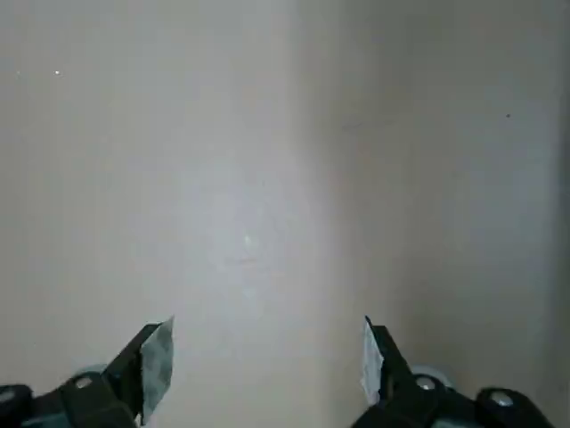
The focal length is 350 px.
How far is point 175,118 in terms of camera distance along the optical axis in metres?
0.430

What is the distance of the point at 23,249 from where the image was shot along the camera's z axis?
0.486m

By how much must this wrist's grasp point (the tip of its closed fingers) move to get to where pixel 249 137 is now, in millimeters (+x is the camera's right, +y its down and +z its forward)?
(-38, -152, 275)

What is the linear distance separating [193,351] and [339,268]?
251mm

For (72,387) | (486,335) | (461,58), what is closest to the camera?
(72,387)

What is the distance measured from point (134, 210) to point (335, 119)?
28.9 cm

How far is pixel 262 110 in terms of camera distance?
0.422 meters

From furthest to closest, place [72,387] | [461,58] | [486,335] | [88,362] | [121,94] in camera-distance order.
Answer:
[88,362] > [486,335] > [121,94] > [461,58] > [72,387]

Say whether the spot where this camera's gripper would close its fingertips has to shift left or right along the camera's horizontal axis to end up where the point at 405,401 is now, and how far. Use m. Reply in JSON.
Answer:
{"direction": "right", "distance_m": 0.039}

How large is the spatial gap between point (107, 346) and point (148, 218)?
0.715ft

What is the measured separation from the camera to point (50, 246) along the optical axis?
1.586 ft

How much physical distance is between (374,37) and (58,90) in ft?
1.287

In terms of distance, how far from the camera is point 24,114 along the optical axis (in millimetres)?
439

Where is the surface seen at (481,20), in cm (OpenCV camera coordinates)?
(21.8, -22.3, 38.4)

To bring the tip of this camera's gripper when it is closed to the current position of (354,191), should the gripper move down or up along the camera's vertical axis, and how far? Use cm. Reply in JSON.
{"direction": "up", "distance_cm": 8.6}

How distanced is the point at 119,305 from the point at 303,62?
417 millimetres

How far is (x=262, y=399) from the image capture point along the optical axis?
1.724 feet

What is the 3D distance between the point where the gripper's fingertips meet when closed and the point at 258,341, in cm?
36.9

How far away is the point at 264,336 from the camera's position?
49.9cm

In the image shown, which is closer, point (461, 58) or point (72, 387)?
point (72, 387)

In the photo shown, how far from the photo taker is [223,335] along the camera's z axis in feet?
1.648

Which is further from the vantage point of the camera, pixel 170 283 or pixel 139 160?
pixel 170 283

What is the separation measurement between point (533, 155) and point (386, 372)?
42.6 centimetres

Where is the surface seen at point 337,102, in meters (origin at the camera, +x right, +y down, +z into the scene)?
(0.061, -0.139, 0.415)

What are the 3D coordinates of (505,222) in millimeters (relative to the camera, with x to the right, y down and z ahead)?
(278, 5, 436)

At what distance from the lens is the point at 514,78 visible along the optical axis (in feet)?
1.298

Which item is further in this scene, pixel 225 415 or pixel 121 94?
pixel 225 415
